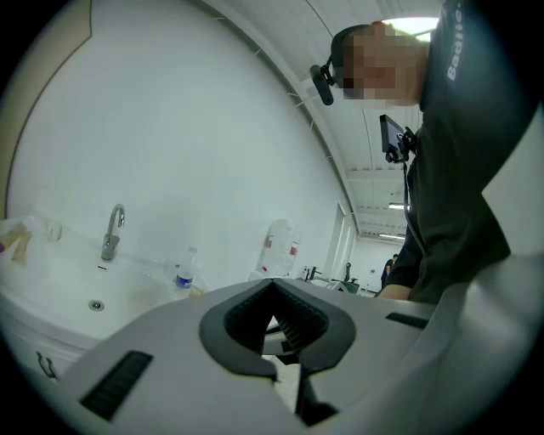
What distance separates the surface at (361,178) from the surface at (248,190)? A rough figure will do. 2.3 m
Estimate, in the real 3D scene, the distance from the surface at (371,183) to the surface at (284,233). A rough figure will do. 2.6 m
Order the surface at (320,240) and the surface at (371,183) by distance to the camera: which is closest? The surface at (320,240)
Need depth of the surface at (336,221) from the camera. A rough figure will do. 2.7 m
